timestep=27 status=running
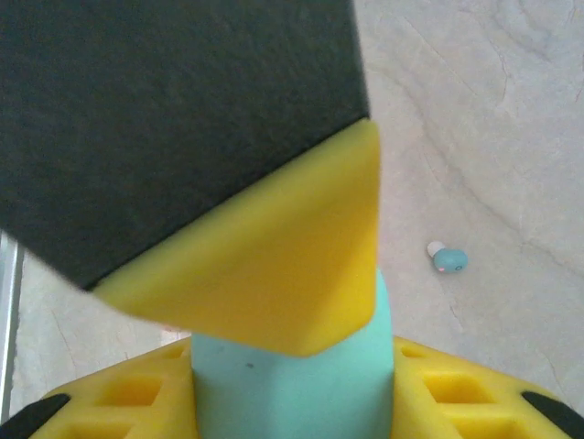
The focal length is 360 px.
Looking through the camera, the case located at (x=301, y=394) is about 6.7cm away.
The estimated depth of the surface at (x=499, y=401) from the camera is 6.0cm.
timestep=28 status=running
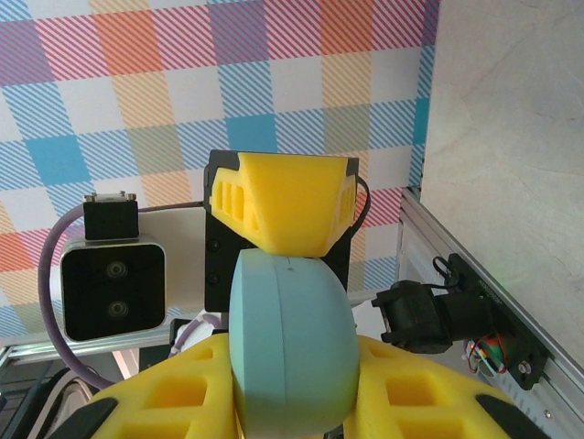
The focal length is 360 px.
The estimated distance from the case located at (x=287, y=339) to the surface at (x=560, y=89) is 38.8cm.
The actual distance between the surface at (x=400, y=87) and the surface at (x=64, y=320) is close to 63.8cm.
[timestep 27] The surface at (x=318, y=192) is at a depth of 4.1cm.
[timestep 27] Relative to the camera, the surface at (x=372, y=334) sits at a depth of 7.0cm.
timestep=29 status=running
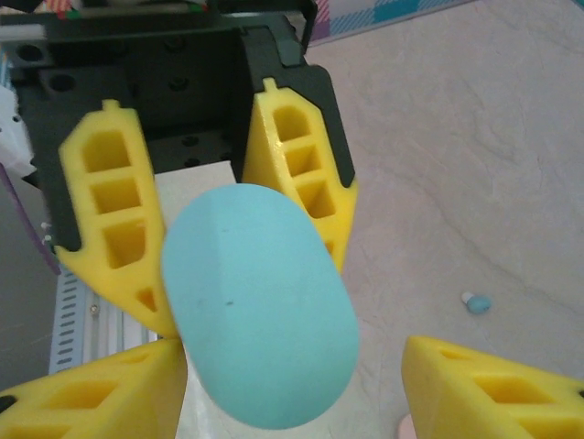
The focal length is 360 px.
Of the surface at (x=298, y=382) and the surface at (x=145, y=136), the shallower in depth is the surface at (x=298, y=382).
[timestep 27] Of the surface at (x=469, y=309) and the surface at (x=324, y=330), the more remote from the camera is the surface at (x=469, y=309).
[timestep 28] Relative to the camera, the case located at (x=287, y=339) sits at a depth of 7.3cm.
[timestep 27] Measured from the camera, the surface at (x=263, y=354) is 6.8cm away.
